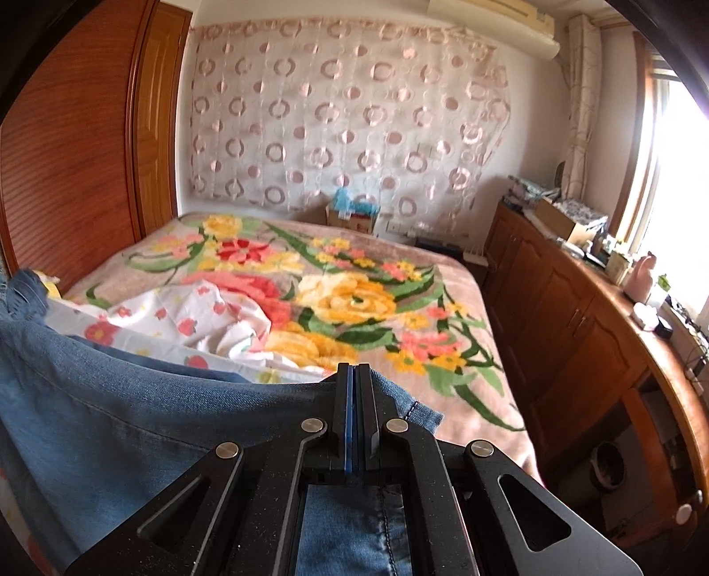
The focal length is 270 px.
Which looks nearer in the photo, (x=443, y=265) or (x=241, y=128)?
(x=443, y=265)

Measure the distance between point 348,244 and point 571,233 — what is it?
1.095 metres

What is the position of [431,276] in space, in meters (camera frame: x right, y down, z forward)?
(0.292, -0.089, 1.023)

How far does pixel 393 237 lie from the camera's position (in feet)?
5.964

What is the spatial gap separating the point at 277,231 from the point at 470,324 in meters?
0.847

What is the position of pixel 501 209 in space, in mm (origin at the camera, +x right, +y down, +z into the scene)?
(983, -605, 1596)

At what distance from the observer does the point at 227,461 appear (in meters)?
0.062

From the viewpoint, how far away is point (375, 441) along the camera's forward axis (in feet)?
0.254

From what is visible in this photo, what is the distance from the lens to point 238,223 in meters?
1.145

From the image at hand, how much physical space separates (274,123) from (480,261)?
1.651 metres

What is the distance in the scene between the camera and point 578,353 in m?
0.848

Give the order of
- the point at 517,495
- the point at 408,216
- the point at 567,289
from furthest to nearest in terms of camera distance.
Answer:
the point at 408,216
the point at 567,289
the point at 517,495

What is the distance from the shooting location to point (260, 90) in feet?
4.318

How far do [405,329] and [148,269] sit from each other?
33.49 inches

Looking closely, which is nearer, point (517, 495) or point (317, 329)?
point (517, 495)

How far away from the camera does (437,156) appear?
1.505m

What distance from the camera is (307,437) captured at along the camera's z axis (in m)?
0.075

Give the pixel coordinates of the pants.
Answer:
[111,421]
